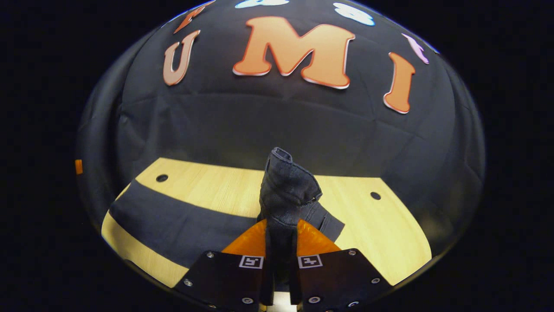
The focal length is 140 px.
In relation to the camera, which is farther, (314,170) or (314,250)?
(314,170)

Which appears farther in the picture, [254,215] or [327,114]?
[327,114]

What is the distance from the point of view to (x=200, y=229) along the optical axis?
0.267 meters

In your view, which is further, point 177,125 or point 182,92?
point 177,125

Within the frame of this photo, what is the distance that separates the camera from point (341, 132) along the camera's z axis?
1.525 ft

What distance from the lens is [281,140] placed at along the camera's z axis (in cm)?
50.1

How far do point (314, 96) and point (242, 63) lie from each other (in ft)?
0.867

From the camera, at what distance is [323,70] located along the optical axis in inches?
13.01

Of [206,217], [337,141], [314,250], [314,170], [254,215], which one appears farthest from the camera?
[314,170]

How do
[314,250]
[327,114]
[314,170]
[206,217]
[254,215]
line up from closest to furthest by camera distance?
[314,250] < [206,217] < [254,215] < [327,114] < [314,170]

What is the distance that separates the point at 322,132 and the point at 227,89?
1.216 ft

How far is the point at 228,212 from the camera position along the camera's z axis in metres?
0.356

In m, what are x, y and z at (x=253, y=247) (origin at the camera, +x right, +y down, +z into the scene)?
(-0.017, 0.071, 0.081)

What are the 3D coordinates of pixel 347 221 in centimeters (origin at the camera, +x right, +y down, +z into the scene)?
(21.5, 21.4, 35.7)

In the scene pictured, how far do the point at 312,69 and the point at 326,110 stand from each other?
160mm

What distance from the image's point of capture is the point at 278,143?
1.671 feet

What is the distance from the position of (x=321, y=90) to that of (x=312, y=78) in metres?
0.052

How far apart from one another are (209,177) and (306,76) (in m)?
0.532

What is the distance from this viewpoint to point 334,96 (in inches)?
15.14

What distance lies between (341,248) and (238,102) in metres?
0.577

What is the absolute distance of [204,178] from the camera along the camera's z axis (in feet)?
1.593

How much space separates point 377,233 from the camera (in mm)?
296

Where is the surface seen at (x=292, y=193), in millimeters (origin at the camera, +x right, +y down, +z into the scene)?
(13, 32, 119)
